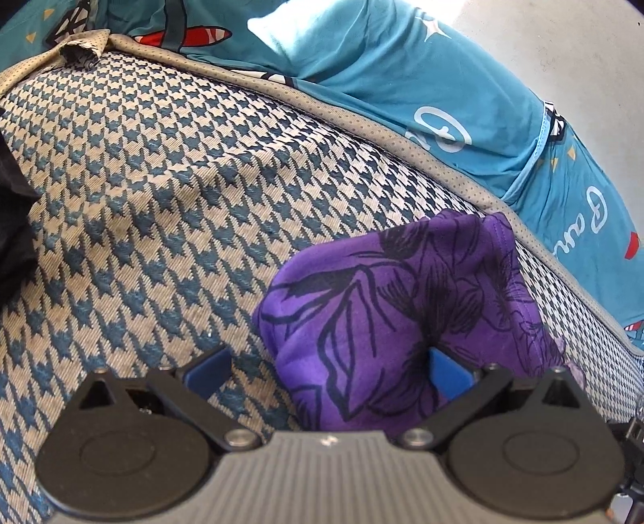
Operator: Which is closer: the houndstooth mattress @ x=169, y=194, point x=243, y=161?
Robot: The houndstooth mattress @ x=169, y=194 is closer to the camera.
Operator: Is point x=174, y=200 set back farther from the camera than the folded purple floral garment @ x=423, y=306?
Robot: yes
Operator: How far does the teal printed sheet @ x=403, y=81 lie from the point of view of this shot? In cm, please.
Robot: Estimated at 28.8 cm.
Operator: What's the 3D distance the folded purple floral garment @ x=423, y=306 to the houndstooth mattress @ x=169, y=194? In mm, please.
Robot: 166 mm
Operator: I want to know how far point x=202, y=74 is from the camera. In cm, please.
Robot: Around 25.8 cm.
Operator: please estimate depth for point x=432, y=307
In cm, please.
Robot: That's 14.7 cm.
